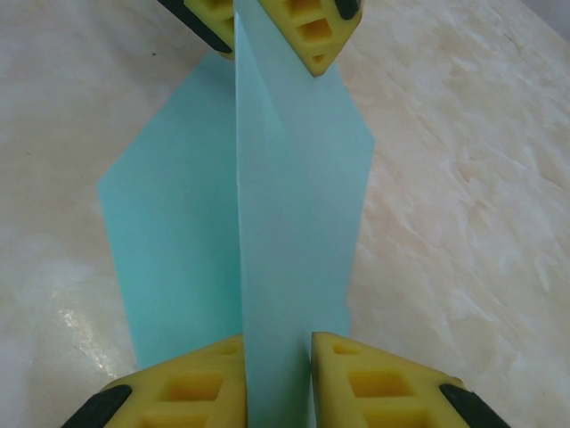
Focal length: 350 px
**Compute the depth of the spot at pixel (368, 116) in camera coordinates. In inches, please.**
~7.8 inches

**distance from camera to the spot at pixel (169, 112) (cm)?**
~15.1 centimeters

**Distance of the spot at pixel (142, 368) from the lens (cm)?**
~10.3 centimeters

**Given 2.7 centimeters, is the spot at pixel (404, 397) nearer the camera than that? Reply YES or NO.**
NO

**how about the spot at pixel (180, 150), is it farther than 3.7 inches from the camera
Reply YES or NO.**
YES

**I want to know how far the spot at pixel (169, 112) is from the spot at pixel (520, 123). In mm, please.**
~251 millimeters

